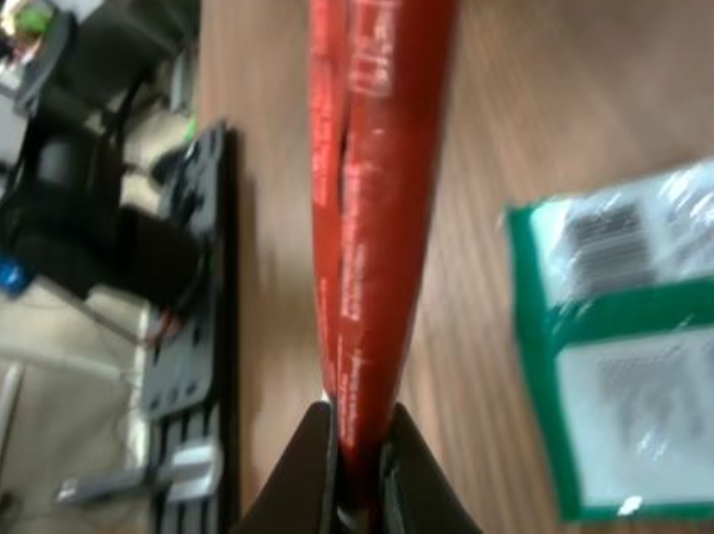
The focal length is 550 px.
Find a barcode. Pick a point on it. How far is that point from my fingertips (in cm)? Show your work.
Where the fingertips would meet: pixel (358, 429), depth ≈ 9.5 cm
Barcode: pixel (611, 263), depth ≈ 23.4 cm
Forward = object depth - fingertip depth = 23.4 - 9.5 = 13.9 cm
Right of the fingertips ≈ 10.8 cm
Down from the fingertips ≈ -2.0 cm
Distance = √(forward² + right² + down²) = √(13.9² + 10.8² + (-2.0)²) = 17.7 cm
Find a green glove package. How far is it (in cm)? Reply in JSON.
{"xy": [713, 273], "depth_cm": 21.3}
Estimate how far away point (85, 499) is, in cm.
35.4
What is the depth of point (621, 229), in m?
0.236
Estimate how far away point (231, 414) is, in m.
0.344
